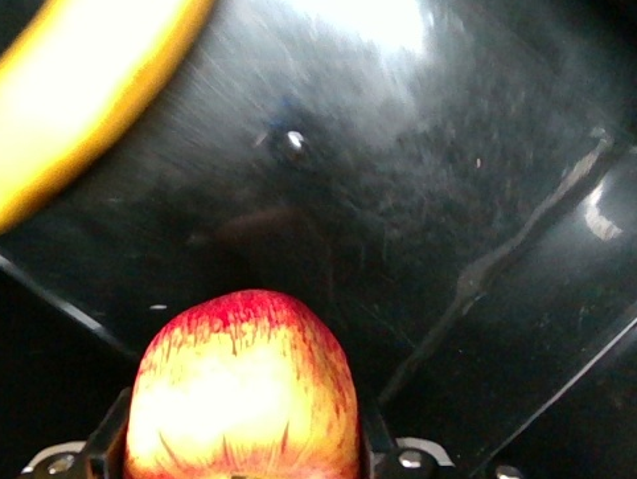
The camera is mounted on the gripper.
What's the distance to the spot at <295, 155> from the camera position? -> approximately 18.9 cm
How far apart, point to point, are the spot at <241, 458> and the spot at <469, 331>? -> approximately 12.2 cm
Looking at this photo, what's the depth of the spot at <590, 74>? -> approximately 18.5 cm
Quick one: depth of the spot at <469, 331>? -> approximately 21.5 cm
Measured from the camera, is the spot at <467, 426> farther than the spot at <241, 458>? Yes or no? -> yes
